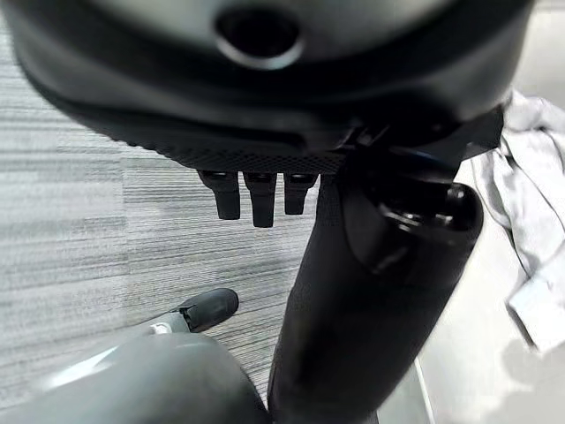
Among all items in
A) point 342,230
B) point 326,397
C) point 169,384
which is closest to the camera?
point 342,230

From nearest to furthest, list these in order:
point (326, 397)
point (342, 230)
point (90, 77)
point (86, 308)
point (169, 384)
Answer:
point (90, 77) → point (342, 230) → point (326, 397) → point (169, 384) → point (86, 308)

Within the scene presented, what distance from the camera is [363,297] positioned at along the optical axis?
7.3cm

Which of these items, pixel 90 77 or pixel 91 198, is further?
pixel 91 198

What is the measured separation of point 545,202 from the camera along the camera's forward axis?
279 mm

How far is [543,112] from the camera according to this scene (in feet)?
1.012

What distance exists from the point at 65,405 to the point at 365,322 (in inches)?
6.96

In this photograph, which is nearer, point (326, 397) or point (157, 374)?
point (326, 397)

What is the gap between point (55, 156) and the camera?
508 mm

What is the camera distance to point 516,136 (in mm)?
297

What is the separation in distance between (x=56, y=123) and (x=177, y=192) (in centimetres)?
25.7

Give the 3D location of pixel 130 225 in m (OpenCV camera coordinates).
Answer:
(-0.325, 0.006, 0.528)

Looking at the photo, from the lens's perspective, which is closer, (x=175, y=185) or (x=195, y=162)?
(x=195, y=162)

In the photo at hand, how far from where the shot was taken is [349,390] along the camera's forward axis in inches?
3.66

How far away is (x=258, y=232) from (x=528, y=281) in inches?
18.42

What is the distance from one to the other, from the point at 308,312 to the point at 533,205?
12.41 inches

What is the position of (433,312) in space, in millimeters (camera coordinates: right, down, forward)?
(39, 25, 74)

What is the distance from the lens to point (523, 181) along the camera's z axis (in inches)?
11.26

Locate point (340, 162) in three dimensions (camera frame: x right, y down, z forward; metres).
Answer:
(0.012, -0.016, 0.074)

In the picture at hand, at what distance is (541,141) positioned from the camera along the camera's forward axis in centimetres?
29.7

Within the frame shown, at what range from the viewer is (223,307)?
48.2 centimetres

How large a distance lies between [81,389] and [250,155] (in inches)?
6.73

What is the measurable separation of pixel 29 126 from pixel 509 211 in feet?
2.568
